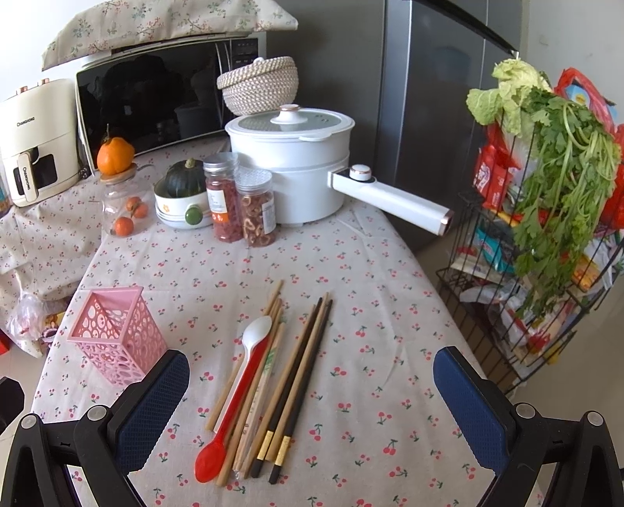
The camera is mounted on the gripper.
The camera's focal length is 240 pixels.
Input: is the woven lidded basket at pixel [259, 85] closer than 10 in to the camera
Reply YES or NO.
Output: NO
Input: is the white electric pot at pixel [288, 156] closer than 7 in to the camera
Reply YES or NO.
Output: NO
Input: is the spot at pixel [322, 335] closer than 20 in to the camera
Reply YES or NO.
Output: YES
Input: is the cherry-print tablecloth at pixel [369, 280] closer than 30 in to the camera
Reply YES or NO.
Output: YES
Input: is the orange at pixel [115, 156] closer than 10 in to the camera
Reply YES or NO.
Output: NO
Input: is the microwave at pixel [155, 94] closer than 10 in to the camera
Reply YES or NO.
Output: NO
